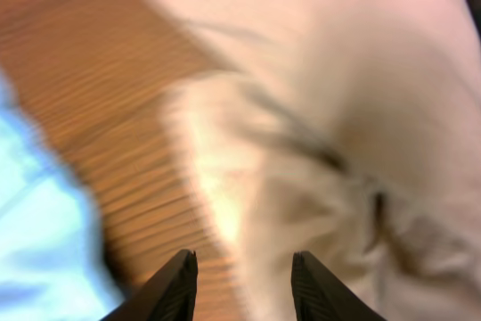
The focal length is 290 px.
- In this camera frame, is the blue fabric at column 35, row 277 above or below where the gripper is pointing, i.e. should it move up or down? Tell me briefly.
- Shift down.
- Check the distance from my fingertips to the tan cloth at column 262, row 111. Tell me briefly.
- I'd put it at 10.7 centimeters.
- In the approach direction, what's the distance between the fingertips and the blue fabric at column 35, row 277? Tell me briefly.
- Still 11.0 centimeters.
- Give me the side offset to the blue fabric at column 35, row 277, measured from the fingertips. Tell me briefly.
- Approximately 18.1 centimeters left.
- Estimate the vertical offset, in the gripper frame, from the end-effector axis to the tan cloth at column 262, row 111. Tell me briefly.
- Go 2.4 centimeters up.
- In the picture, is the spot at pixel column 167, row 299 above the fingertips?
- No.
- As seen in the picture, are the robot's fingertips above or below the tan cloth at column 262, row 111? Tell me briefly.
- In the picture, the robot's fingertips are below the tan cloth at column 262, row 111.
